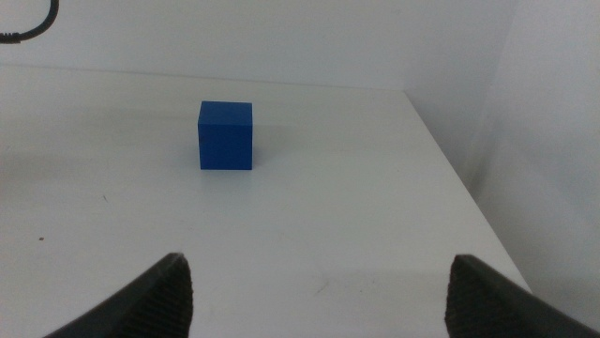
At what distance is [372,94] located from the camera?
657 millimetres

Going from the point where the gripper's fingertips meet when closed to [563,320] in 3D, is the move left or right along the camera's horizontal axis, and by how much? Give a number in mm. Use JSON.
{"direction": "right", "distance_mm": 45}

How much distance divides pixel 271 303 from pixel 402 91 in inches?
18.66

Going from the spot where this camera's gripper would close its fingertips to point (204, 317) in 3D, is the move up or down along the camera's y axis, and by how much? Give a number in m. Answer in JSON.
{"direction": "down", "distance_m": 0.062}

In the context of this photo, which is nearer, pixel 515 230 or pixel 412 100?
pixel 515 230

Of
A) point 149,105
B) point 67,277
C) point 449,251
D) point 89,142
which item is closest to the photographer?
point 67,277

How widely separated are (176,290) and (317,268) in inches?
8.90

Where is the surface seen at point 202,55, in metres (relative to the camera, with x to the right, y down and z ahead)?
(-0.133, -0.169, 0.623)

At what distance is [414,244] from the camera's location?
14.03 inches

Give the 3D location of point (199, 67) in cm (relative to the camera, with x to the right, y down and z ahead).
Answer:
(-14.1, -15.5, 63.2)

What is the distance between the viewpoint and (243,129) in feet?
1.339

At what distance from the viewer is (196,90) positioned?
604 mm

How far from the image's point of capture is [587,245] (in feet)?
1.488

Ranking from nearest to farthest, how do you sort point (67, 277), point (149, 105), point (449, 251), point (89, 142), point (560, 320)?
point (560, 320), point (67, 277), point (449, 251), point (89, 142), point (149, 105)

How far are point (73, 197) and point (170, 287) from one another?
317 mm

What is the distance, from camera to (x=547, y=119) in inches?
20.78

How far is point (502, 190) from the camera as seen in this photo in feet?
2.031

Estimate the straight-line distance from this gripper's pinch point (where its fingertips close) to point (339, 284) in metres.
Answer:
0.199

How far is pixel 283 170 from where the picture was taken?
44.0cm

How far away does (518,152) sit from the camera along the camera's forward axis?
0.584 m

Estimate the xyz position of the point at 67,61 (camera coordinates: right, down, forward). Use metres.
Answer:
(-0.331, -0.160, 0.622)

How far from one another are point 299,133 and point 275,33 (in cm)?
18.1

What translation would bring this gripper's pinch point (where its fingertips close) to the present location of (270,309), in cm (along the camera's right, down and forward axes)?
(-2.3, 6.0, 16.6)

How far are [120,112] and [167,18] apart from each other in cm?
16.1

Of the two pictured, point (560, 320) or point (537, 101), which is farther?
point (537, 101)

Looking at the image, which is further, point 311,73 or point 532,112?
point 311,73

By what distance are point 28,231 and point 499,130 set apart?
0.606 metres
